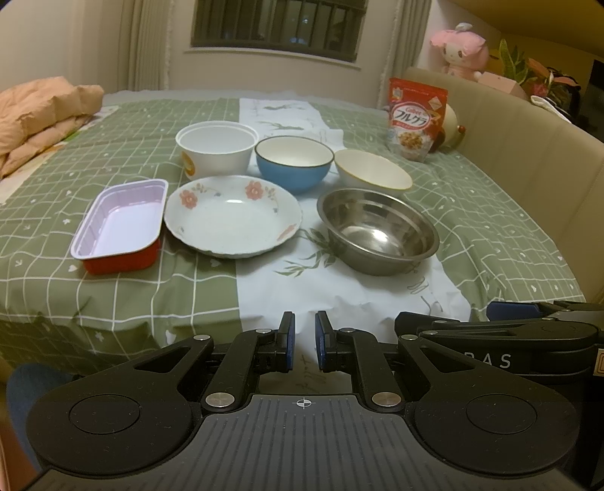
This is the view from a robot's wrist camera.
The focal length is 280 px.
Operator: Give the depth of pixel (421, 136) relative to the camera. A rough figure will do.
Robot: Roughly 749 mm.
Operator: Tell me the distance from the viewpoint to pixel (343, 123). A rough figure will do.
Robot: Roughly 961 mm.
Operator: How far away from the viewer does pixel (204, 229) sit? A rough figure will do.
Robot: Roughly 368 mm.
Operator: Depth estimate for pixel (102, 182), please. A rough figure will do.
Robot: Roughly 414 mm.
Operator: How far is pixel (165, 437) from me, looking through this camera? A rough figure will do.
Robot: Roughly 43 mm.
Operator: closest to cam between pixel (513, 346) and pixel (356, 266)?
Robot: Pixel (513, 346).
